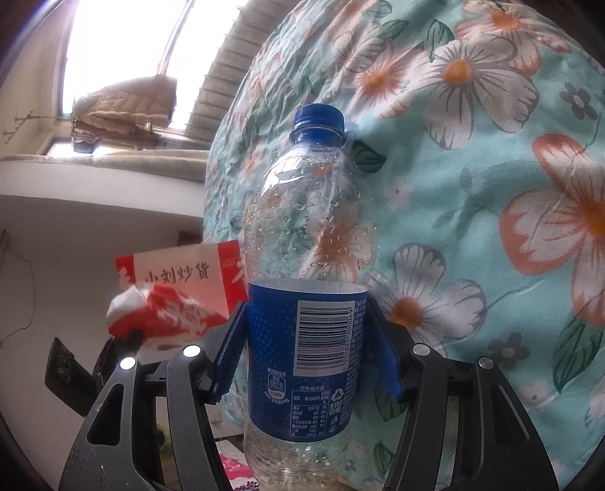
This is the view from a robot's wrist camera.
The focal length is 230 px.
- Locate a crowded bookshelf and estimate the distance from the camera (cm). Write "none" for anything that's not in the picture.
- none
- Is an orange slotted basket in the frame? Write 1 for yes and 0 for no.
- 0
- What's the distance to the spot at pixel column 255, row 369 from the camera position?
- 8.8 cm.
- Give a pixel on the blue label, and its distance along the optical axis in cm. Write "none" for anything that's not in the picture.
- column 303, row 362, 8.0 cm
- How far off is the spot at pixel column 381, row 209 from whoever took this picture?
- 11.1 cm.
